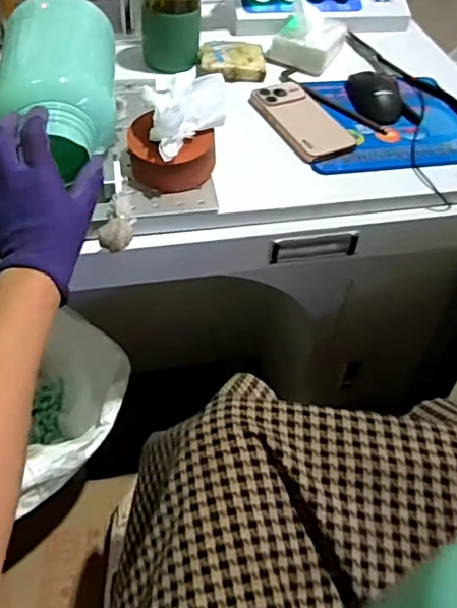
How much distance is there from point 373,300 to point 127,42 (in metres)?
0.539

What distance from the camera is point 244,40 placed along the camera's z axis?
2.681 ft

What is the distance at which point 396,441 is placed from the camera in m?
0.559

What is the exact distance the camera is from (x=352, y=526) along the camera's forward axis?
0.535 meters

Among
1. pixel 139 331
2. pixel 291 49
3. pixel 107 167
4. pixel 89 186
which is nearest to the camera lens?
pixel 89 186

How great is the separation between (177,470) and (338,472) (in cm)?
14.0

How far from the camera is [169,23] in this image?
0.736 m

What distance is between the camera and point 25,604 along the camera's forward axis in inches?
35.92

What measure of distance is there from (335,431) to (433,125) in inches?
16.66

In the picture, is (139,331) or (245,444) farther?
(139,331)

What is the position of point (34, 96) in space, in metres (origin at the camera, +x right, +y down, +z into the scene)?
(-0.192, -0.205, 0.530)

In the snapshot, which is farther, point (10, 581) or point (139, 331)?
point (139, 331)

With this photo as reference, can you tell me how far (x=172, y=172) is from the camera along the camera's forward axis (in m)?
0.633

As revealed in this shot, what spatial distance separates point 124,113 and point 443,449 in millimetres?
500

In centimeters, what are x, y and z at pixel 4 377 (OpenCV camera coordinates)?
(-15.9, 4.4, 43.8)

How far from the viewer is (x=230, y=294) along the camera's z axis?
1.261 meters

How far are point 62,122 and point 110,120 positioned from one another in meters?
0.063

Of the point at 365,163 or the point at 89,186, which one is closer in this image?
the point at 89,186

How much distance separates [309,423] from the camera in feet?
1.871

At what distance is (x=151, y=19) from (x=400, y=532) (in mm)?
653

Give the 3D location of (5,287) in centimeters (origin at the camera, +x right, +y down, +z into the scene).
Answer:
(-17.8, -1.9, 47.2)

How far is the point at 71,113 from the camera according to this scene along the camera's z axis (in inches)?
21.16

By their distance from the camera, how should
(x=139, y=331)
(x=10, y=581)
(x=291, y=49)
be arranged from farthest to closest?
(x=139, y=331)
(x=10, y=581)
(x=291, y=49)
